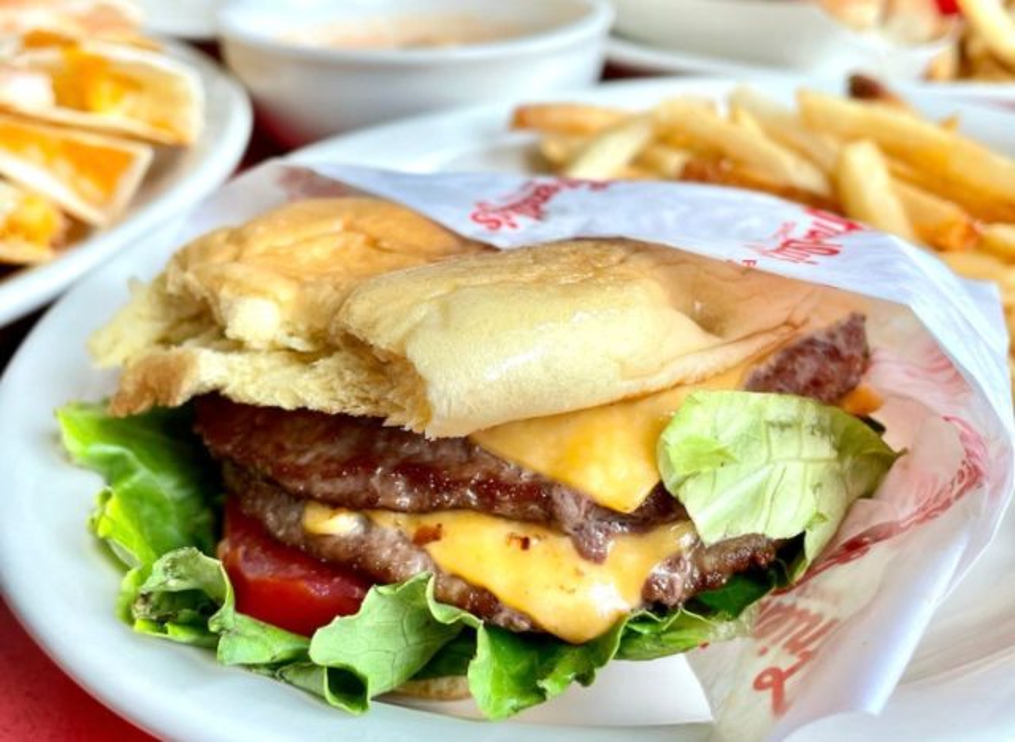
From where the picture was taken, the golden brown crust near 435,319 is about 0.27 metres away.
Comparing the beef patty near 478,481 and the surface at 879,351, the more distant object is the surface at 879,351.
The camera sees the tomato slice near 284,577 at a depth of 0.28 metres.
The melted cheddar cheese slice near 532,563 appears at a camera distance of 0.26 metres.
Along the camera's viewing axis, the surface at 19,420 is 0.31 metres out.
Looking through the camera, the surface at 254,424 is about 0.29 metres away.
